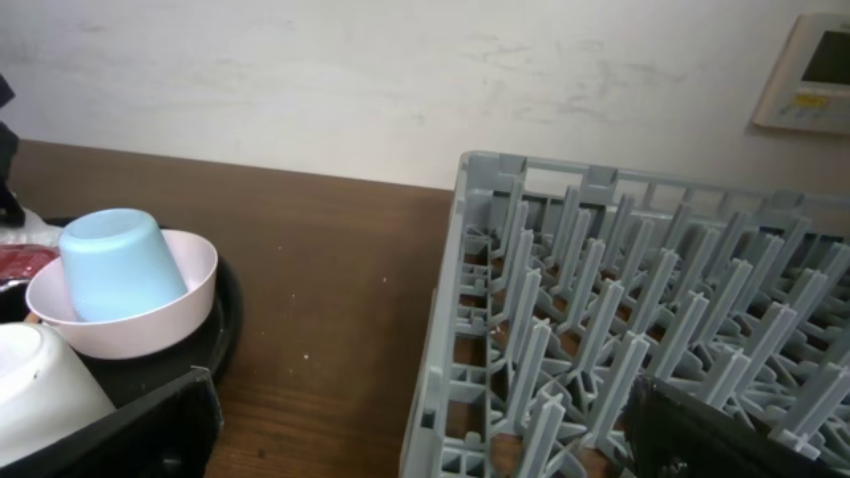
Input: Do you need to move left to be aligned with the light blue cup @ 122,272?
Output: yep
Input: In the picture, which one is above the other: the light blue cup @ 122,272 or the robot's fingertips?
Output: the light blue cup @ 122,272
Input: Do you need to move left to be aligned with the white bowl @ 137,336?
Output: yep
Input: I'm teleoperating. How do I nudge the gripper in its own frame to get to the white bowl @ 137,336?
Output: 188 millimeters to the left / 105 millimeters down / 155 millimeters forward
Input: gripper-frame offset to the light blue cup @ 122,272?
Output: 198 millimeters to the left / 67 millimeters down / 173 millimeters forward
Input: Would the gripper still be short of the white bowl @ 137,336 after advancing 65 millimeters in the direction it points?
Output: yep
